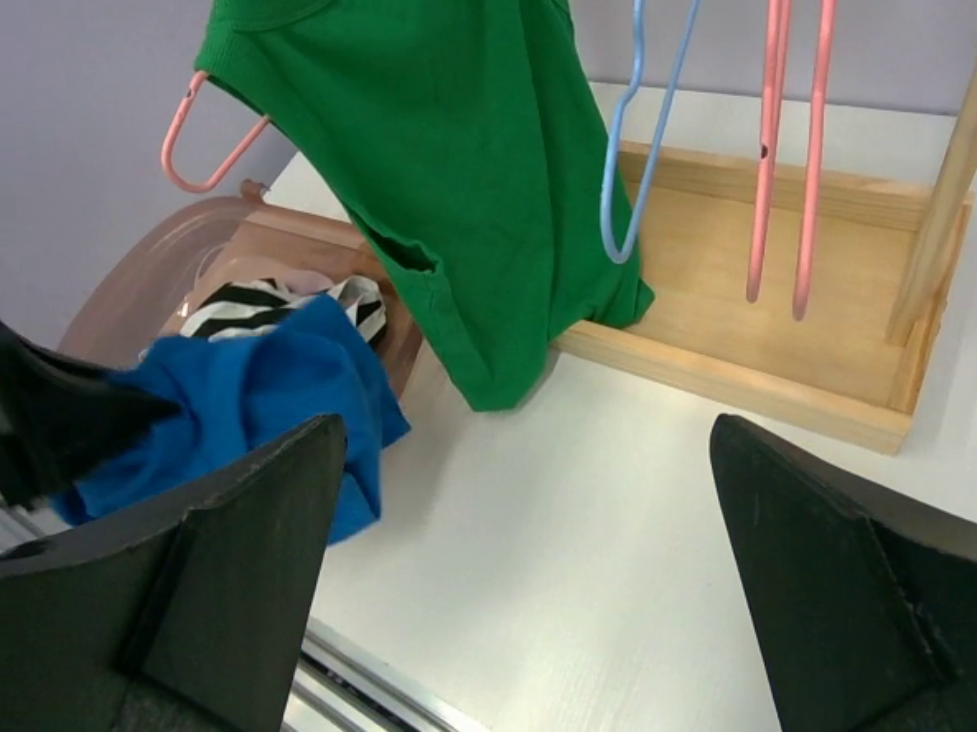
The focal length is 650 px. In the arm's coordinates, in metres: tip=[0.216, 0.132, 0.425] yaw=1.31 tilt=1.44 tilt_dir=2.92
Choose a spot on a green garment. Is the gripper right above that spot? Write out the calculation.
Green garment: pixel (416, 65)
Where the gripper would land: (690, 651)
Offset right in the image ≈ -0.107 m
Offset up in the image ≈ 0.316 m
Image right, in the arm's axes = (cos(yaw), sin(yaw)) = (cos(1.31), sin(1.31)) = (0.258, 0.966)
Image up, in the arm's axes = (-sin(yaw), cos(yaw)) = (-0.966, 0.258)
Move = offset right · image right + offset up · image up = -0.107 · (0.258, 0.966) + 0.316 · (-0.966, 0.258) = (-0.333, -0.022) m
Target = tip + move = (0.216, 0.132) + (-0.333, -0.022) = (-0.117, 0.110) m
Distance to move = √((-0.333)² + (-0.022)²) = 0.334 m
Lined up (within 0.02 m)? 0.334 ≥ 0.02, so no
